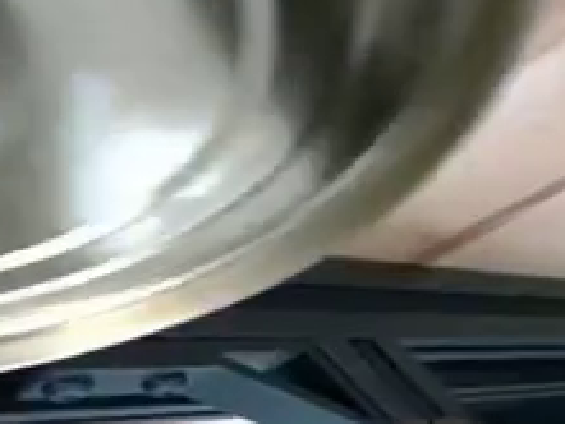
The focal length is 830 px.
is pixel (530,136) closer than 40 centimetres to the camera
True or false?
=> true
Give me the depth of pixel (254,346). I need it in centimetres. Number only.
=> 19.3
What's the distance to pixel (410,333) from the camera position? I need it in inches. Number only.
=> 8.6
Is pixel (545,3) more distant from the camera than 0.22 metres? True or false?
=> false
